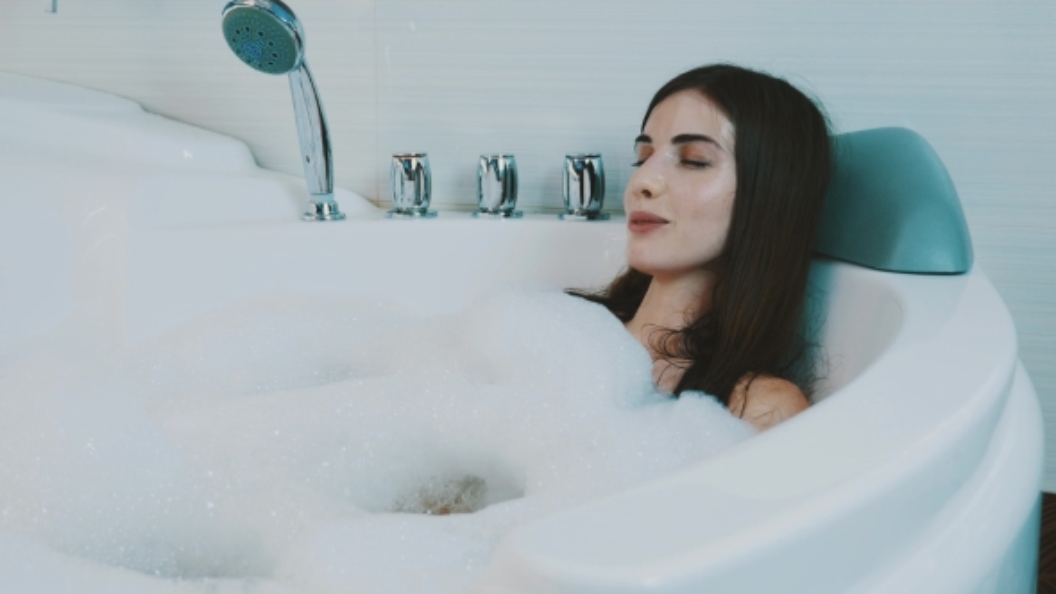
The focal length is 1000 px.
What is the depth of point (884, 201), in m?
1.120
